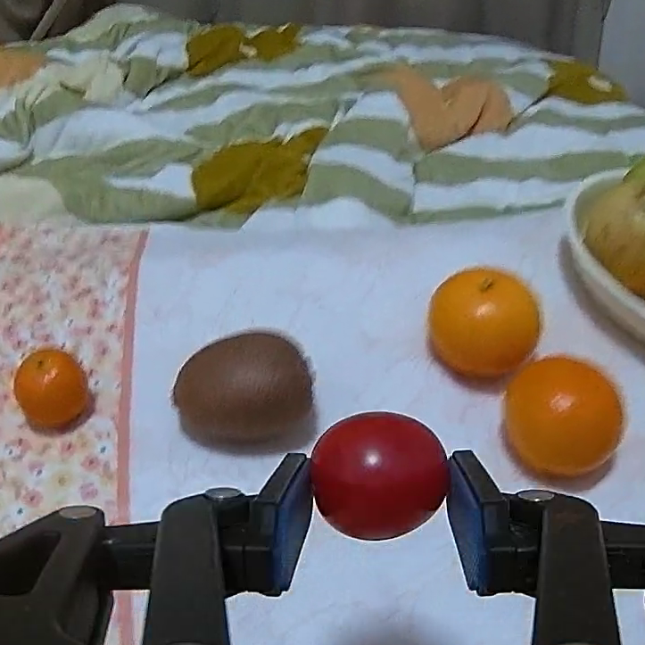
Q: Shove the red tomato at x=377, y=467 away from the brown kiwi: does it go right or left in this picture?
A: Right
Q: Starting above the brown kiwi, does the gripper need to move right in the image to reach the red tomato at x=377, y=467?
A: Yes
